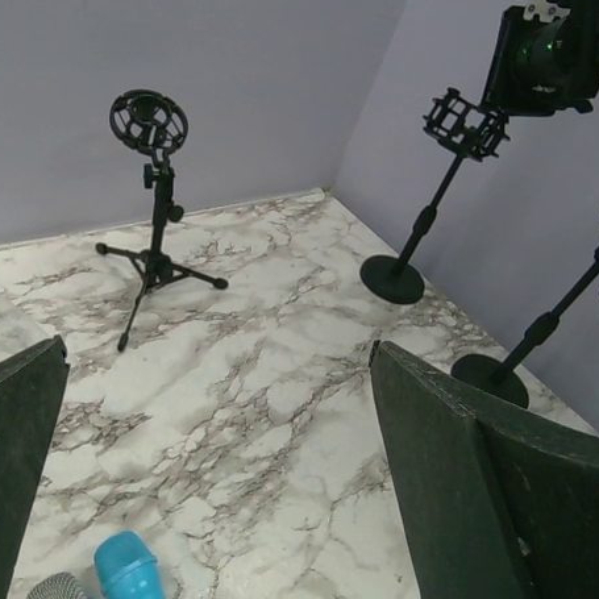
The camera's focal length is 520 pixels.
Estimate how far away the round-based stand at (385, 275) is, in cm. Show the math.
Actual span ≈ 10.8 cm
Edge pixels: (362, 264), (422, 294)
Span in the image = √((422 - 362)² + (294 - 264)²) = 67 px
Distance = focal length × actual span / span in the image = 520 × 10.8 / 67 = 83.8 cm
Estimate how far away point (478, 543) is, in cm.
8.4
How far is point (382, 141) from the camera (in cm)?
95.6
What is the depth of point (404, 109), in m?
0.903
